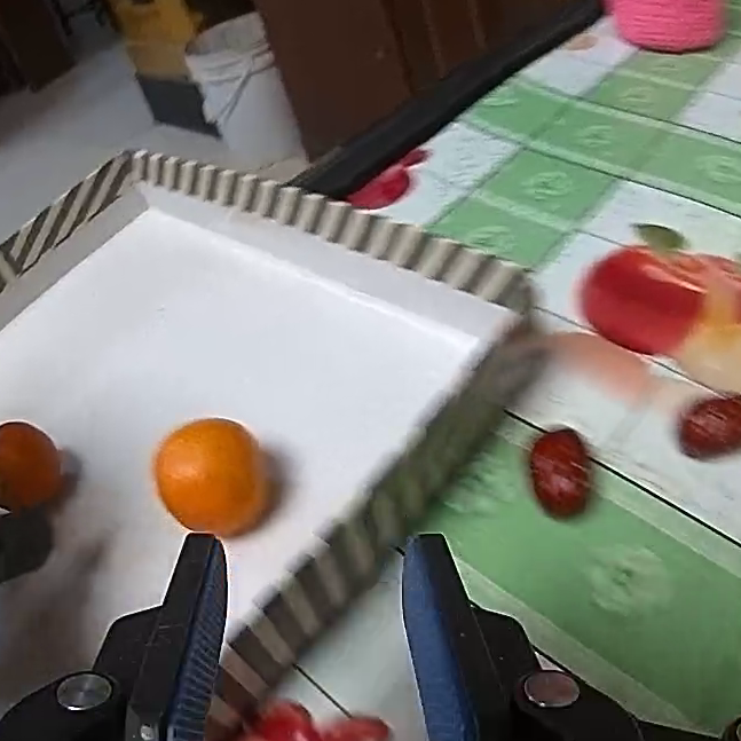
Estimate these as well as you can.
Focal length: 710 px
Judging by the image, how wide do you think the tangerine seen at (211, 466) is? Answer: That'd be about 3 cm.
